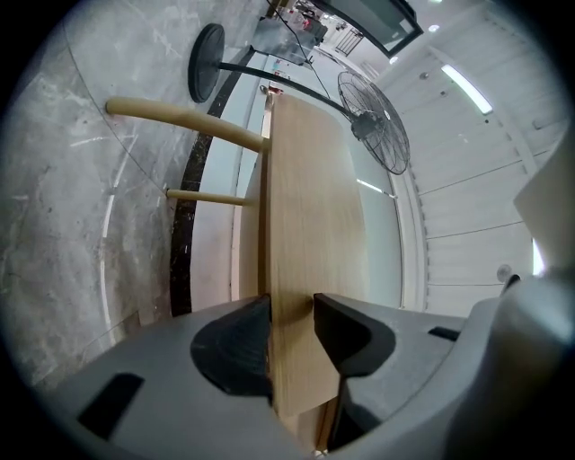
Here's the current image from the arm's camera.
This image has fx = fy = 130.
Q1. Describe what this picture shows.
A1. A sideways wide-angle view from a gripper shows its dark-tipped fingers in front of a light wooden piece of furniture with round legs, with a black standing fan, a grey floor and a white ceiling around it.

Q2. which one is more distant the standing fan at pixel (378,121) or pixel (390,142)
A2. pixel (390,142)

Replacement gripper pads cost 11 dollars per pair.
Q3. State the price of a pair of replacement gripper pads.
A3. A pair of replacement gripper pads costs 11 dollars.

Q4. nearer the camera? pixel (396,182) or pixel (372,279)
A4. pixel (372,279)

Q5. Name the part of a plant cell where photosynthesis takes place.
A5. Photosynthesis takes place in the chloroplasts.

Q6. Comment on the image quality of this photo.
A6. The photo is a little soft, with fisheye distortion and dark corners.

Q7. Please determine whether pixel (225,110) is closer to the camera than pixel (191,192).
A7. nope

